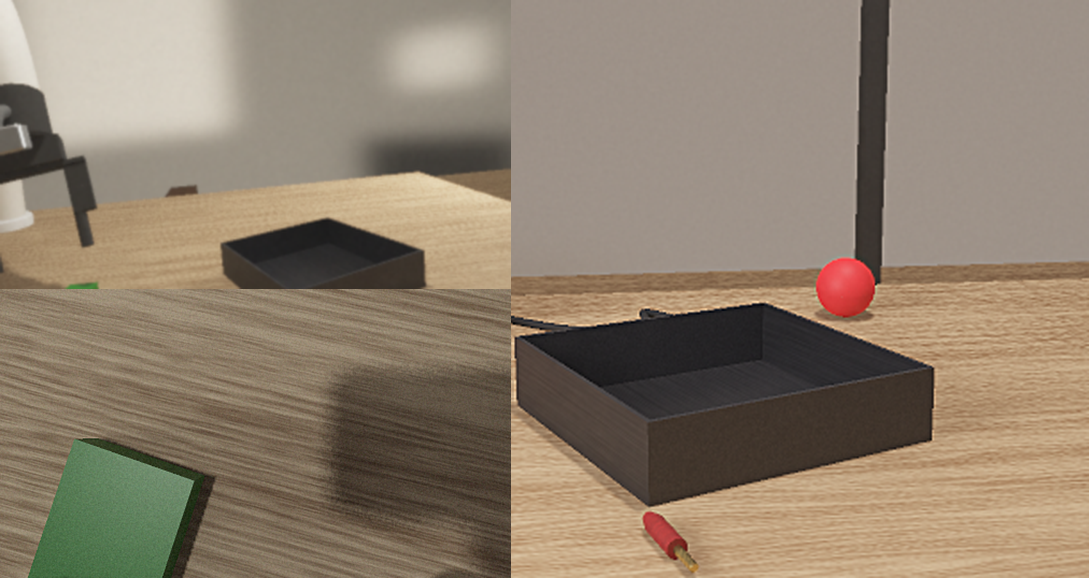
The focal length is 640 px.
How far does the block seen at (112, 539) lie from the point of view of this shot, in inches?
Answer: 6.0 inches
How far does pixel (482, 425) lie from the point of view of this shot, in inches?
Answer: 6.5 inches
How far does pixel (479, 312) lie from the point of view of this shot, in inches?
Answer: 6.5 inches
